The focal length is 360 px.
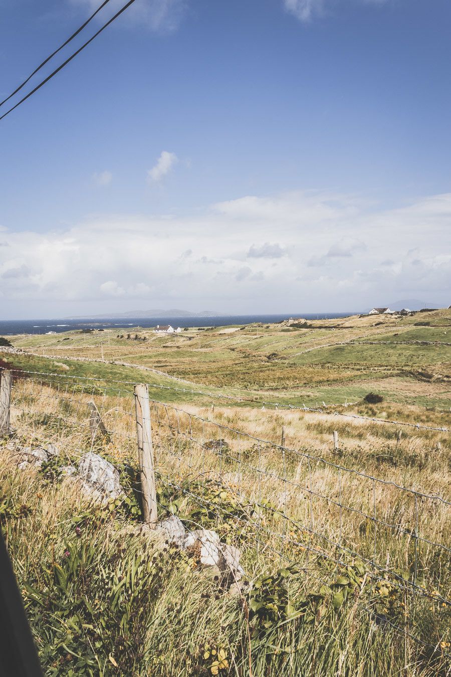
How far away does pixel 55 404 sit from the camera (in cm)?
1243

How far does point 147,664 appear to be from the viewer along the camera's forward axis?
2.30 m

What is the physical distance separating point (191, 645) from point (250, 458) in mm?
7260

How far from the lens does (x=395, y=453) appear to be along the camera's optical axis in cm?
1222

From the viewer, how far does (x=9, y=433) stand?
6.98 meters

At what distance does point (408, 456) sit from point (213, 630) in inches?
448

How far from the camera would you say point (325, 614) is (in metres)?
2.89

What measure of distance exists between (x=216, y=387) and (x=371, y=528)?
3801cm

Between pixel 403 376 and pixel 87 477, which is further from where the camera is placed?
pixel 403 376

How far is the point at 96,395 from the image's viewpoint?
18.2 metres

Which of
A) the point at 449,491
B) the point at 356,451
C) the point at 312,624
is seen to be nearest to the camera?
the point at 312,624

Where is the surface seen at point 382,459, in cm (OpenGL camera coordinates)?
(503, -389, -1151)

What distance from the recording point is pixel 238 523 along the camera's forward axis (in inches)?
175

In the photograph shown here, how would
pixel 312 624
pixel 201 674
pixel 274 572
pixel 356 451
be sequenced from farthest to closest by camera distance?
pixel 356 451 > pixel 274 572 > pixel 312 624 > pixel 201 674

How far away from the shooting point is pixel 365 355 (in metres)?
70.9

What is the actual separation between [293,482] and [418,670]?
360cm

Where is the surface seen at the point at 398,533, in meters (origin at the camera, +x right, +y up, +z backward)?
(2.25, -2.54, -4.66)

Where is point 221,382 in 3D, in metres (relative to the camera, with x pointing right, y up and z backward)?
(-0.58, -6.76, -55.25)

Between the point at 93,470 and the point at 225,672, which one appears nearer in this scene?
the point at 225,672

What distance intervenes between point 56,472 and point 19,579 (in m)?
2.20

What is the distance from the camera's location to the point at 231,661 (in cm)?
247

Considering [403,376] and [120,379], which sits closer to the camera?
[120,379]

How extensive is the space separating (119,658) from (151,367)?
7369 centimetres
